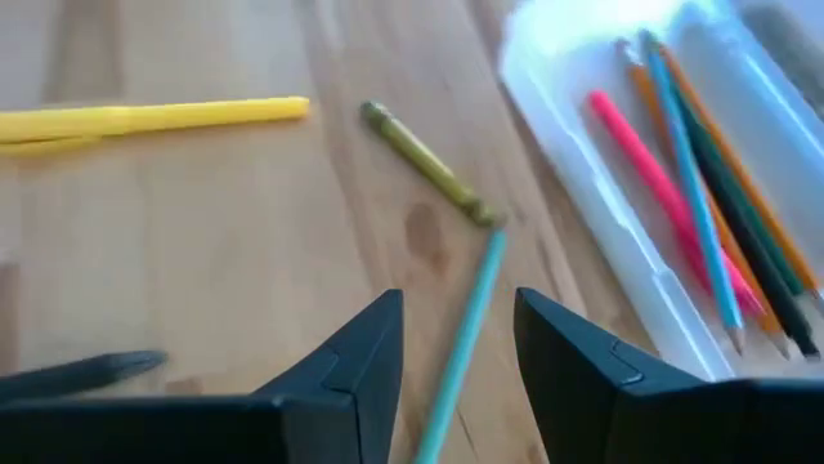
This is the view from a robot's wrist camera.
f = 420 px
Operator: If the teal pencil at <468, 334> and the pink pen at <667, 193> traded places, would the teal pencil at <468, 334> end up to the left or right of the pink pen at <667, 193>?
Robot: right
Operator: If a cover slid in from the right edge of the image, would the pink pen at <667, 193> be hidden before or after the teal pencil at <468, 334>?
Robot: before
